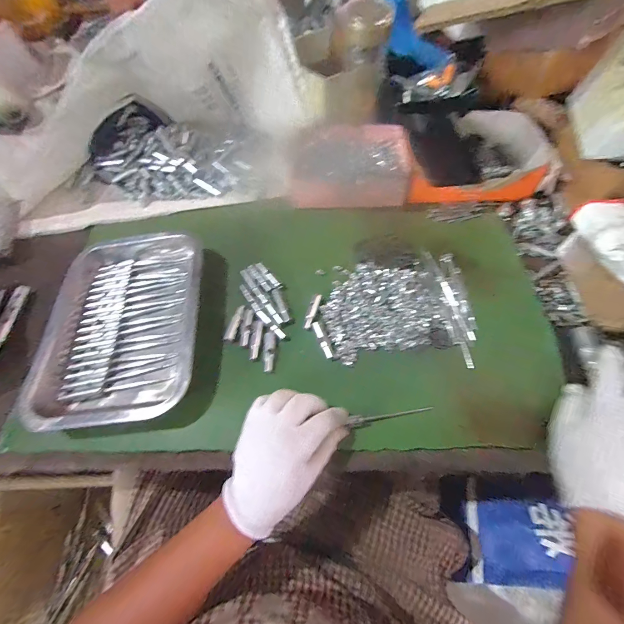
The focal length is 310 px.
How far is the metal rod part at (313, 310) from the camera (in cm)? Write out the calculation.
Opposite edges: (319, 294), (305, 329)
True span ~ 5.0 cm
Span in the image = sqrt((319 - 305)**2 + (329 - 294)**2) = 38 px
Depth = focal length * true span / span in the image = 310 * 5.0 / 38 = 40.8 cm
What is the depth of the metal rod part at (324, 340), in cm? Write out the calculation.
Opposite edges: (315, 321), (330, 359)
True span ~ 5.0 cm
Span in the image = sqrt((330 - 315)**2 + (359 - 321)**2) = 41 px
Depth = focal length * true span / span in the image = 310 * 5.0 / 41 = 37.8 cm
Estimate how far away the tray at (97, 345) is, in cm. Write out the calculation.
Opposite edges: (108, 242), (108, 425)
True span ~ 23.5 cm
Span in the image = 425 - 242 = 183 px
Depth = focal length * true span / span in the image = 310 * 23.5 / 183 = 39.8 cm
